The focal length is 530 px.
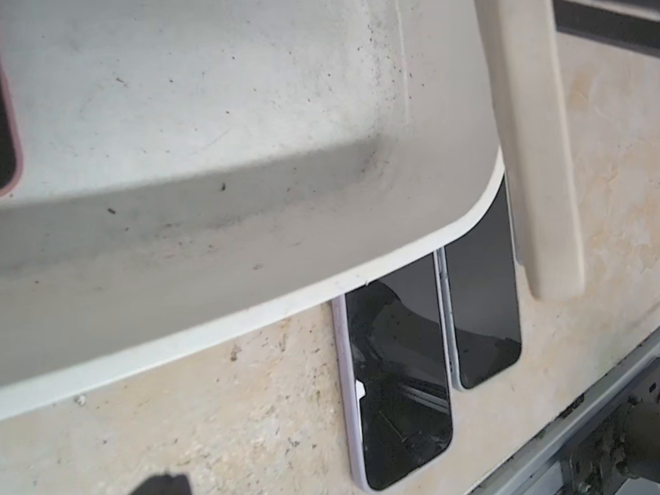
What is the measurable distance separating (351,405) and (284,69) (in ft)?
0.57

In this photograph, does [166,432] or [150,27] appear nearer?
[150,27]

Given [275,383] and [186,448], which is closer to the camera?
[186,448]

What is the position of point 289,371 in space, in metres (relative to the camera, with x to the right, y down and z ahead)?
(-0.018, 0.059, 0.288)

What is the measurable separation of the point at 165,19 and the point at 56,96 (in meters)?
0.06

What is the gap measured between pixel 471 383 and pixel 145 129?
9.90 inches

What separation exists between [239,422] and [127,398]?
5.5 centimetres

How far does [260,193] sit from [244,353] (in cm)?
7.3

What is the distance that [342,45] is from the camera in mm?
290

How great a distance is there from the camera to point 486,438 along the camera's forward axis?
1.257 ft

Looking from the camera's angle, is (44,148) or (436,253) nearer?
(44,148)

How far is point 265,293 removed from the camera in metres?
0.20

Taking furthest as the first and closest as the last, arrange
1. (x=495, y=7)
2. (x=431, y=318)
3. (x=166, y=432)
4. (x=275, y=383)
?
(x=431, y=318) → (x=275, y=383) → (x=166, y=432) → (x=495, y=7)

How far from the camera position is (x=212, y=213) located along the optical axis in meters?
0.26

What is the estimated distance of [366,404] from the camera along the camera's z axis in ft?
1.01

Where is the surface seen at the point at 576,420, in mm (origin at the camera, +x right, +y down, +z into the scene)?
(209, 135, 436)

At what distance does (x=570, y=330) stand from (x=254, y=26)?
34.6 centimetres

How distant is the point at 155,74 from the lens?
238 millimetres

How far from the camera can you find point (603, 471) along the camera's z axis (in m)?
0.44

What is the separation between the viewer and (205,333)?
7.18 inches

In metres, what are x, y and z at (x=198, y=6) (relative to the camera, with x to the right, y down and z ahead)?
(-0.060, -0.105, 0.245)

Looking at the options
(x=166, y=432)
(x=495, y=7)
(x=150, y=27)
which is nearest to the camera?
(x=495, y=7)

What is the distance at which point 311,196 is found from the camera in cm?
28.6
